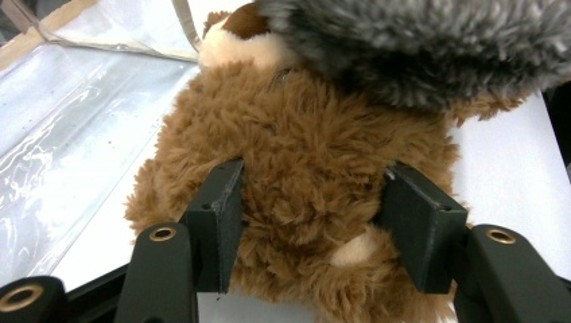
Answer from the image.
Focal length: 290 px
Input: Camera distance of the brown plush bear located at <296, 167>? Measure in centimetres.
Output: About 9.7 centimetres from the camera.
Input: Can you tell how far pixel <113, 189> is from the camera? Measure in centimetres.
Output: Depth: 20.8 centimetres.
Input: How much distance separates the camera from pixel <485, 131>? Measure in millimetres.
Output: 224 millimetres from the camera.
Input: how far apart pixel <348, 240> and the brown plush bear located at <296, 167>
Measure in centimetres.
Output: I'd say 2.8 centimetres.
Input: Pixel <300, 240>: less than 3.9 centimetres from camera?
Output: No
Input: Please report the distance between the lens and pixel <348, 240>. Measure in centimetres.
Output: Looks like 9.2 centimetres.
